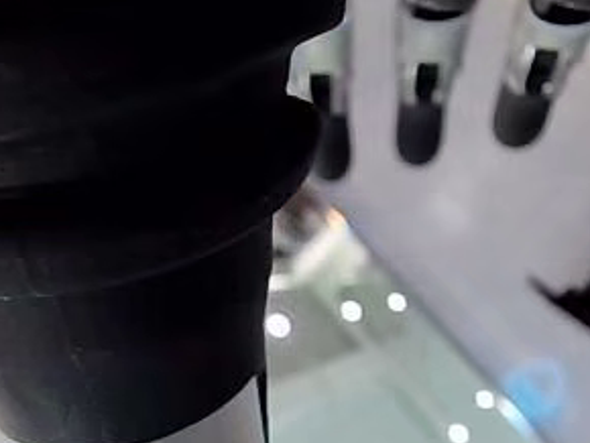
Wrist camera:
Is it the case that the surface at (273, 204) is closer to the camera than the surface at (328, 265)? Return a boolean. true
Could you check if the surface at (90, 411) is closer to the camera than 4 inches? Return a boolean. true
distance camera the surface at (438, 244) approx. 26.7 inches
